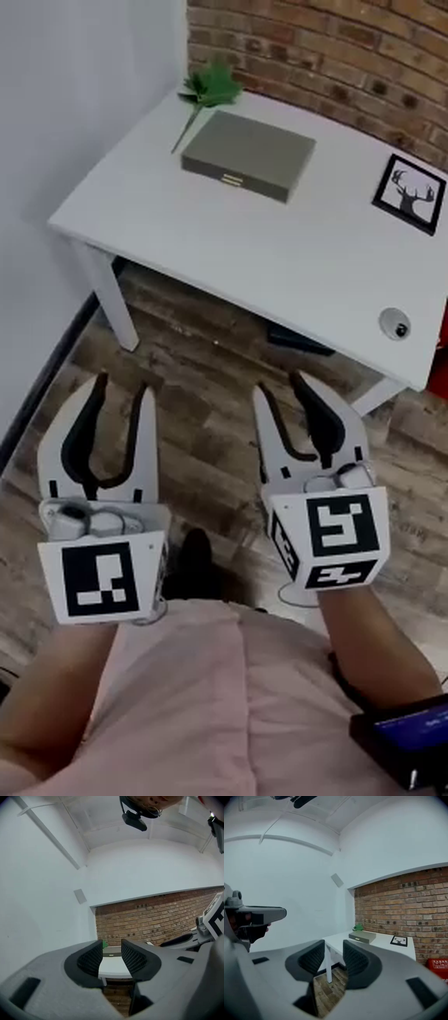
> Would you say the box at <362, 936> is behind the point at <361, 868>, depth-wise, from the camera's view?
No.
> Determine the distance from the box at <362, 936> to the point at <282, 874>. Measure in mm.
1160
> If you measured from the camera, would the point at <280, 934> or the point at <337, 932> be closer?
point at <280, 934>
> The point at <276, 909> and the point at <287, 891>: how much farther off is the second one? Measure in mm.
572
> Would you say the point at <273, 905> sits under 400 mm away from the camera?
No.
